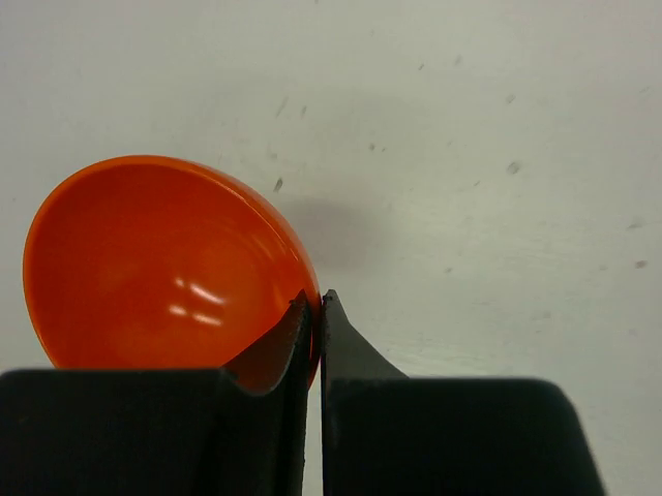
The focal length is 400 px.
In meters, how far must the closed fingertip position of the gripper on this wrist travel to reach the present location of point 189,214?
0.070

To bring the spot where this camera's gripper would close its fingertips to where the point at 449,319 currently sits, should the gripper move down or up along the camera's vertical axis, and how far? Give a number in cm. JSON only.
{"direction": "down", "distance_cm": 2.4}

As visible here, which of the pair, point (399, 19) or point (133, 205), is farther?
point (399, 19)

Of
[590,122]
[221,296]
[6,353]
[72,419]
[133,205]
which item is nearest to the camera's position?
[72,419]

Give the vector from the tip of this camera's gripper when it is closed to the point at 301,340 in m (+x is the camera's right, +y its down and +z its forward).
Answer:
(-0.001, -0.002, -0.047)

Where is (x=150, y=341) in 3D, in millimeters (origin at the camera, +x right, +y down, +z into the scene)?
(-83, 40, 178)

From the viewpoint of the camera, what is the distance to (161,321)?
180 mm

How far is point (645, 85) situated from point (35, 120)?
1.415 ft

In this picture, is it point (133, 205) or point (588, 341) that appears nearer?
point (133, 205)

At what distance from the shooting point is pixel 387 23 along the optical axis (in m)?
0.271

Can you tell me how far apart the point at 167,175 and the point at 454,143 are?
0.194m

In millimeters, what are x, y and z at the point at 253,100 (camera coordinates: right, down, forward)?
(-59, -107, 284)

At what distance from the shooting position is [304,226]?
289mm

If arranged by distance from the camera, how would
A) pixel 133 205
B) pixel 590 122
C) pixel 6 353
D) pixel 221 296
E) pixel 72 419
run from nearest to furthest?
pixel 72 419, pixel 133 205, pixel 221 296, pixel 590 122, pixel 6 353

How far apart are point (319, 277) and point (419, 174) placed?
3.98 inches

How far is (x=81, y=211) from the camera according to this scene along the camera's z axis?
0.507ft

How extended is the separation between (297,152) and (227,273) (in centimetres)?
13.3

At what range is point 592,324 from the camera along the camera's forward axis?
27.6 centimetres

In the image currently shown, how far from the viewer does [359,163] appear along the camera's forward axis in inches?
11.08

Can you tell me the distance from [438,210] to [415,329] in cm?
8.6

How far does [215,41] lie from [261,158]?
8.9 centimetres

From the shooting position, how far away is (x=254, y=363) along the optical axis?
0.084 metres

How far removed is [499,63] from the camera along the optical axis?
0.267 m

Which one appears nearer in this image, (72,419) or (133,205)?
(72,419)

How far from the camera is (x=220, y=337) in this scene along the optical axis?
0.599 ft

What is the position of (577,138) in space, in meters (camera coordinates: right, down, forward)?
(0.160, -0.075, 0.266)

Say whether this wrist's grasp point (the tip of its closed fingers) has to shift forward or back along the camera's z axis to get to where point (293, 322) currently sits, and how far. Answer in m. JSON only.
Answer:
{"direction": "back", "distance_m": 0.038}
